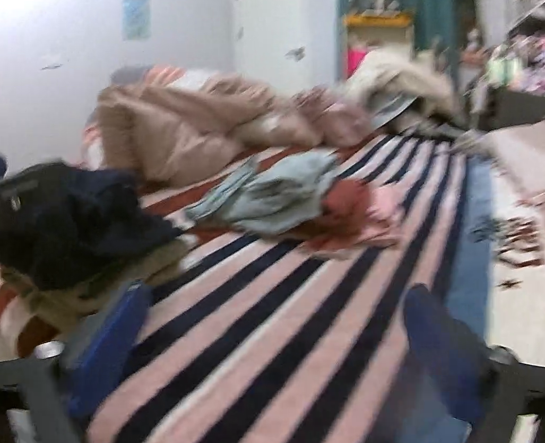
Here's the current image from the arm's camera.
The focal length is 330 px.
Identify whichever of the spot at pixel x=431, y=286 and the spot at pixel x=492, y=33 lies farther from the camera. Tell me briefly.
The spot at pixel x=492, y=33 sits farther back.
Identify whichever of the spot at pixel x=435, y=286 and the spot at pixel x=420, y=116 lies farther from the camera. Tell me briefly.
The spot at pixel x=420, y=116 sits farther back.
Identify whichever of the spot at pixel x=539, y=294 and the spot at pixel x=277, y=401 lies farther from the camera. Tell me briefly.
The spot at pixel x=539, y=294 sits farther back.
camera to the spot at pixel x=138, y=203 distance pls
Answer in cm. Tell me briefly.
Maybe 39.3 cm.
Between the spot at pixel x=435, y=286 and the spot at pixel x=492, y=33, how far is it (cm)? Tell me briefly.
Just about 292.5 cm.
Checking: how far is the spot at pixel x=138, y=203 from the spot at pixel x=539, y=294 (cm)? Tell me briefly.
Straight line: 59.4 cm.
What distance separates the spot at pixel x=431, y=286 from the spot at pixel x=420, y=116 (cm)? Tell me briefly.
165.6 cm
